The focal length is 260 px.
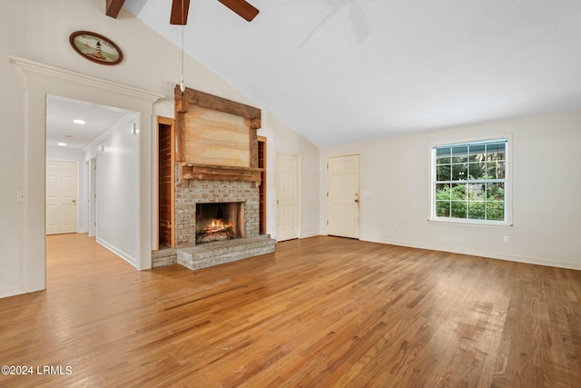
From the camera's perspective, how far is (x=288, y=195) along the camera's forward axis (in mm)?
6234

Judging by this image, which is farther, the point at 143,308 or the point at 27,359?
the point at 143,308

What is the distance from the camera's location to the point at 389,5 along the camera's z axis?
2803mm

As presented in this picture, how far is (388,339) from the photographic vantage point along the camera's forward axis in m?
2.01

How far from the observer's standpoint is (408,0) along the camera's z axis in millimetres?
2697

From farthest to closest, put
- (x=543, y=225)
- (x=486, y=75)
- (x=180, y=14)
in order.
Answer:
(x=543, y=225) → (x=486, y=75) → (x=180, y=14)

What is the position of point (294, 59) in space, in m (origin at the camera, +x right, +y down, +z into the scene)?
(0.06, -2.02, 3.95)

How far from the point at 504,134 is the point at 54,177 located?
1068cm

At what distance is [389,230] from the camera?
577cm

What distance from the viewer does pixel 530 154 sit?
4.20 m

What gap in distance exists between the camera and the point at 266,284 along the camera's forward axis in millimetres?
3191

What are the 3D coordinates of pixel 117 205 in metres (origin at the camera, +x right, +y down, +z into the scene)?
(-3.06, 0.21, 4.65)

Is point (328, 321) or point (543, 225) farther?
point (543, 225)

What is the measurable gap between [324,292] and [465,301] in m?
1.45

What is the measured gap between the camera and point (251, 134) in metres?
5.23

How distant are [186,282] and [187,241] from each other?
1.15 m

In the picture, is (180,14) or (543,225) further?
(543,225)

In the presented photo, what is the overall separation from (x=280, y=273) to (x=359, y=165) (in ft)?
11.8

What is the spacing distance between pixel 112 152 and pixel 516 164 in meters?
7.15

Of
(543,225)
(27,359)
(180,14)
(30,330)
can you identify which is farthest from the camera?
(543,225)

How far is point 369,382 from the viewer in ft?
5.10

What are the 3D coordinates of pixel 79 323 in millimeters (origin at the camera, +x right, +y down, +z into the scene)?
(-1804, 1110, 2246)

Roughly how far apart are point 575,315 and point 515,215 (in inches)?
92.3
